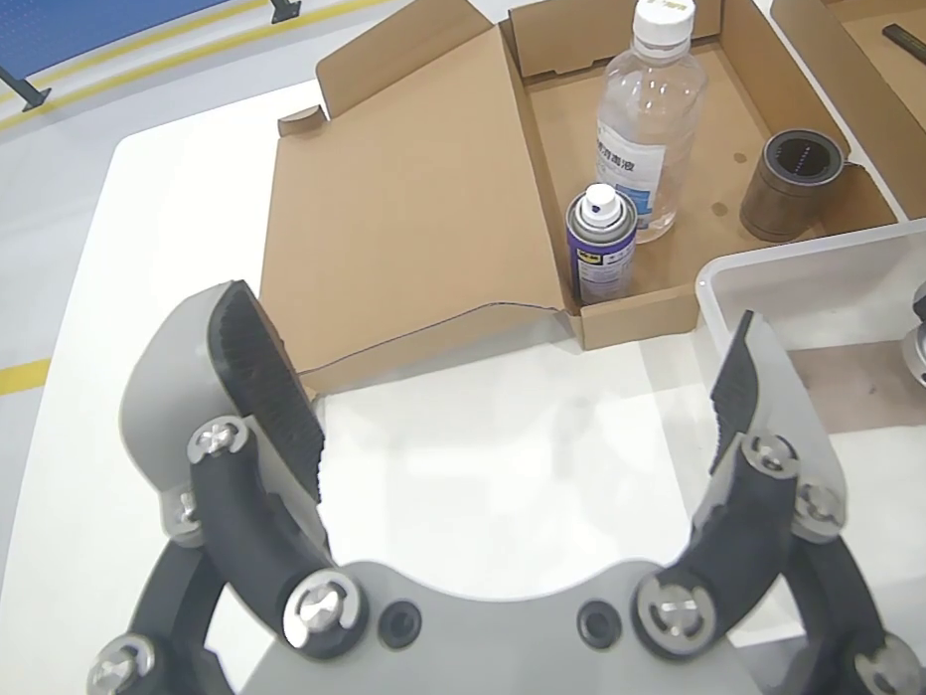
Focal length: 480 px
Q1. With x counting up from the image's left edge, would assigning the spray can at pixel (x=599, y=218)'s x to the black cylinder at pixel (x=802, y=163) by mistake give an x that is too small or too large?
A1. too small

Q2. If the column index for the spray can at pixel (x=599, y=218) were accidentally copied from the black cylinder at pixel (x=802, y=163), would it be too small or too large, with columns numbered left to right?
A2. too large

